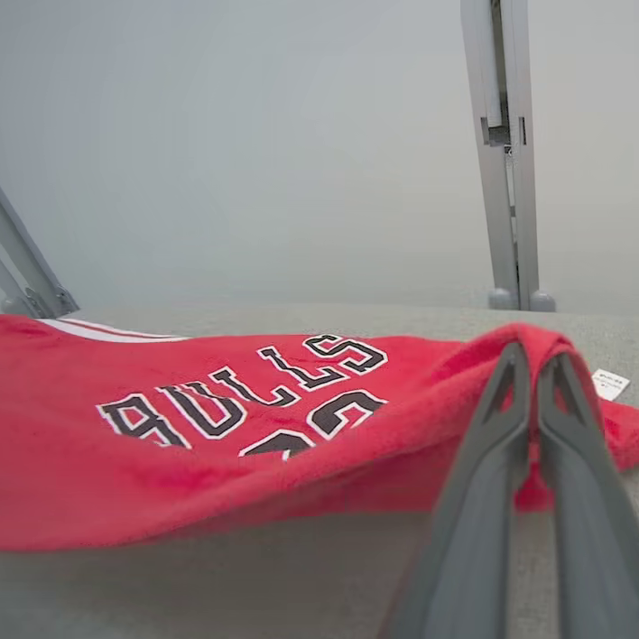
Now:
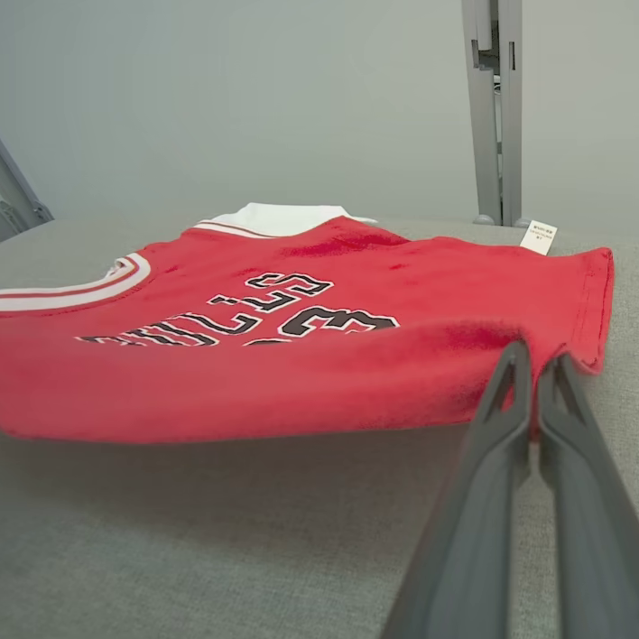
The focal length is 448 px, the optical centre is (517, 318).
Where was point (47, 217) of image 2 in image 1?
[70, 302]
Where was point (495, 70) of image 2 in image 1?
[505, 144]
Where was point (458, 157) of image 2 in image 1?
[472, 231]
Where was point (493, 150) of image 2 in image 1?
[506, 214]
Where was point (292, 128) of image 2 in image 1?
[305, 210]
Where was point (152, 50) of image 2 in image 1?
[168, 142]
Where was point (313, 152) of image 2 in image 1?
[325, 232]
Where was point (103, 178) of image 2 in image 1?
[123, 264]
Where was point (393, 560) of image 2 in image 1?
out of view
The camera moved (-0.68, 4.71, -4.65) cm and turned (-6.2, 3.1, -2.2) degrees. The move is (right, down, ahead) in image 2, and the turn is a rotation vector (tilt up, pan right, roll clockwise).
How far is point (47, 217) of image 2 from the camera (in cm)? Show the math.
Match in image 1: (70, 302)
Lens distortion: too large to triangulate
Estimated depth ~ 92.7 cm
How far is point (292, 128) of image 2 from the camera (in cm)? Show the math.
Match in image 1: (305, 210)
Lens distortion: small
Without the rotation = (305, 210) rotated by (6.2, -3.1, 2.2) degrees = (272, 144)
Disparity in x = 272 - 292 = -20 px
Pixels from centre = 272 - 517 = -245 px
Depth = (focal length * move right - pixels from centre * move ahead) / disparity = (448 * (-0.68) - (-245) * (-4.65)) / (-20) = (-304.64 - 1139.25) / (-20) = -1443.89 / (-20) = 72.2 cm
